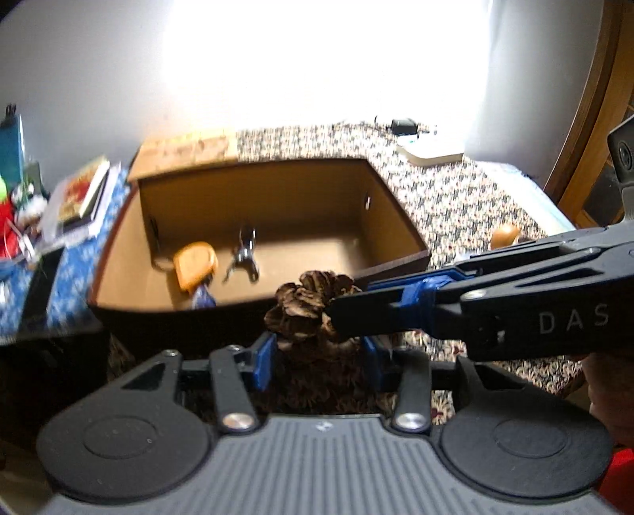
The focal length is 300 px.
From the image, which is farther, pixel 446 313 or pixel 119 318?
pixel 119 318

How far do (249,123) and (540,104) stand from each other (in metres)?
1.136

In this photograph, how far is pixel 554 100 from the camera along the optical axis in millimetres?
835

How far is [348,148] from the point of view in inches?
25.04

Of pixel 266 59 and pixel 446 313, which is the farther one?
pixel 266 59

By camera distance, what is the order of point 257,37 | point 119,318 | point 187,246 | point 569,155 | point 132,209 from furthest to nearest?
point 569,155 > point 257,37 > point 187,246 > point 132,209 > point 119,318

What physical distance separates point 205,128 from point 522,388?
0.780m

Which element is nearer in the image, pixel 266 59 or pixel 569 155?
pixel 266 59

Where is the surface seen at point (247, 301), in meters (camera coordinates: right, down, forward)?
(-0.057, 0.028, 0.207)

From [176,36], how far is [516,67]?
106.4 cm

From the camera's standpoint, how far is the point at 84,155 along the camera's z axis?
0.541 m

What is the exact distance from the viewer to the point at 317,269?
1.243ft

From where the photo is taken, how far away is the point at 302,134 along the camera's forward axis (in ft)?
2.235

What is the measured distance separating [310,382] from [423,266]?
6.13 inches

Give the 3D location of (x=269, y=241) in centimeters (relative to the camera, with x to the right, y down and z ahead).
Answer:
(-7.9, -3.0, 40.6)

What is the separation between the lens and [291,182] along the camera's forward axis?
0.387 m

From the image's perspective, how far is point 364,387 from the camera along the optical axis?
0.902ft

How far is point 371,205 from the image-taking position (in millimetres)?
390

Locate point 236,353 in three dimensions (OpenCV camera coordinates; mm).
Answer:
(-32, 33, 100)

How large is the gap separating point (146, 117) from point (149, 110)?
1.8 cm

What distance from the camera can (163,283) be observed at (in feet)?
1.119

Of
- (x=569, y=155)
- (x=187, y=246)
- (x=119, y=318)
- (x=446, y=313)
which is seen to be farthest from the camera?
(x=569, y=155)

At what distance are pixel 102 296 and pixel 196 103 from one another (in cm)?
57.2
